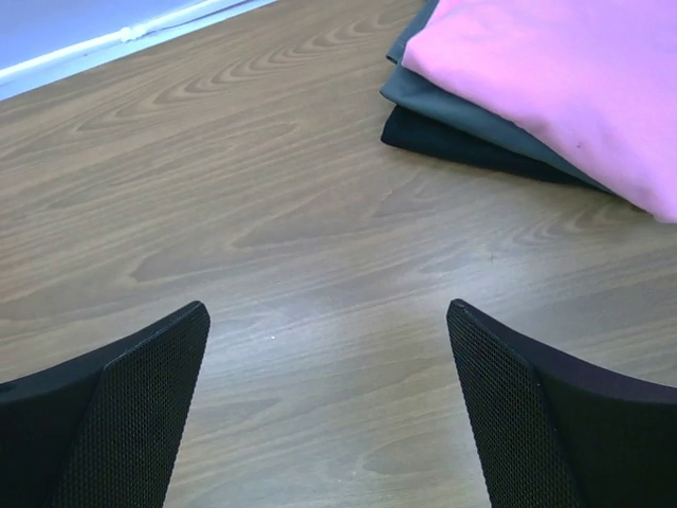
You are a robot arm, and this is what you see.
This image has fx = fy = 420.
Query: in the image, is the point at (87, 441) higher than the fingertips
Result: No.
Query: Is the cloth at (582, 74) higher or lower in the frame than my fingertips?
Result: The cloth at (582, 74) is higher in the frame.
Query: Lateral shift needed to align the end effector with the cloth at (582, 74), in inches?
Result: 6.4 inches right, more or less.
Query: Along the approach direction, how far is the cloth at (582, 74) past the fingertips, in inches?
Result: 7.1 inches in the pointing direction.
